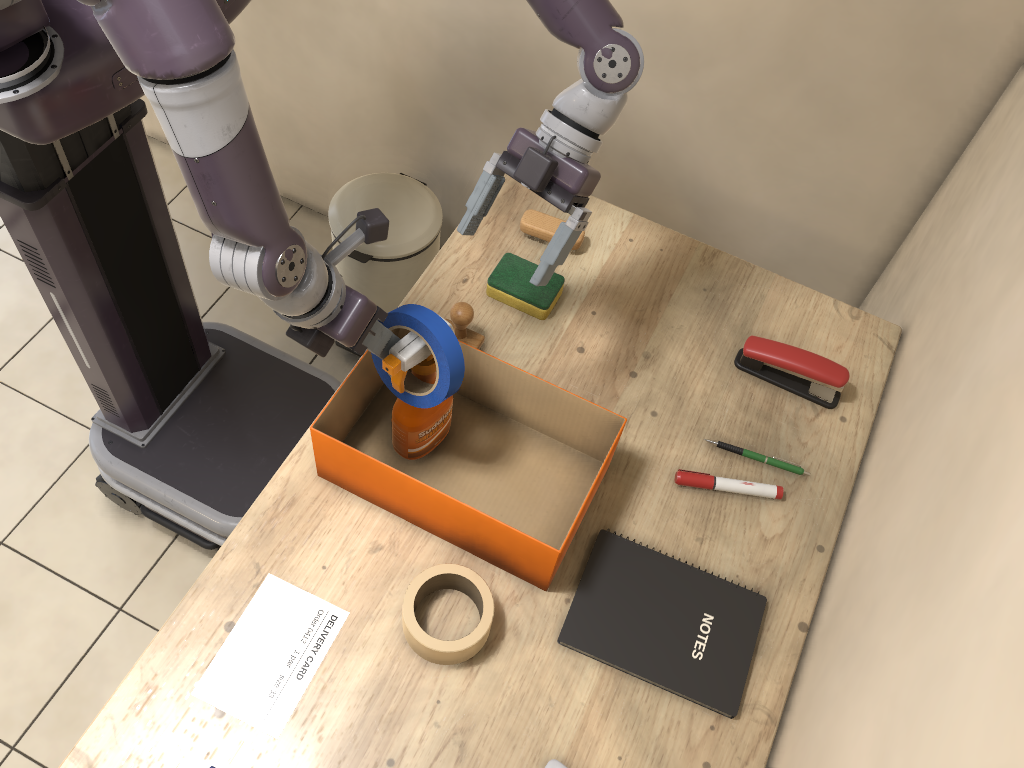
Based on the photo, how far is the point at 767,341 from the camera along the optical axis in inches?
49.32

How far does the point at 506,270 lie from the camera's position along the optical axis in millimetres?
1295

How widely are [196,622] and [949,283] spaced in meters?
1.013

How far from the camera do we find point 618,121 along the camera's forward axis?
1820 millimetres

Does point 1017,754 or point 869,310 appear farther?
point 869,310

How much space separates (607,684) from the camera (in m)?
1.027

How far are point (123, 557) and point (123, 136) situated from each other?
3.117 feet

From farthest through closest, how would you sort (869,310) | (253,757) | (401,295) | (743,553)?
(401,295), (869,310), (743,553), (253,757)

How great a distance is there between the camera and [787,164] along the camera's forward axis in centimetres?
171.8

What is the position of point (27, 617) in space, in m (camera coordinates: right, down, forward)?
(-0.964, 0.465, 1.846)

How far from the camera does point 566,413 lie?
1.128 meters

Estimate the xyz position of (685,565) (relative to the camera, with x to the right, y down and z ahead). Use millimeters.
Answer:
(206, 215, 1101)

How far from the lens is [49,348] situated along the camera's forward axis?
2.188m

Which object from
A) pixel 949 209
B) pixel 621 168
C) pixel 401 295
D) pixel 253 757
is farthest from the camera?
pixel 401 295

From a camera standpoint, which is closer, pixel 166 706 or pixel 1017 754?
pixel 1017 754

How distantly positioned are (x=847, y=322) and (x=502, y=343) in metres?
0.508

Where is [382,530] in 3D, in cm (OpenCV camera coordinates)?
(-15.4, 17.4, 110.0)

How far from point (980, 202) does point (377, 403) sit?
2.780 ft

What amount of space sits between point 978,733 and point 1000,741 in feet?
0.103

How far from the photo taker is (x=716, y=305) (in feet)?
4.397

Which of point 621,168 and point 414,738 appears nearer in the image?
point 414,738

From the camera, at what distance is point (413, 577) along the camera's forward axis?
1072mm

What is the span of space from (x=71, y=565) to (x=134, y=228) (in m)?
0.812
